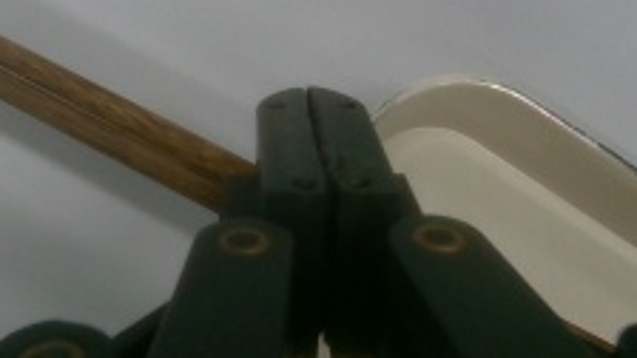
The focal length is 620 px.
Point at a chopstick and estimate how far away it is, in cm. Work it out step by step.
Location: (44, 89)
Endpoints: (41, 121), (68, 70)
Size in the image = √((68 − 41)² + (121 − 70)²) = 58 px
Real size ≈ 1.0 cm
Depth = focal length × real size / size in the image = 620 × 1.0 / 58 = 10.7 cm
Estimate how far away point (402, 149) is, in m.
0.14
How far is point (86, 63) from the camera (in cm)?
13.5
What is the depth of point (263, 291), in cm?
6.1
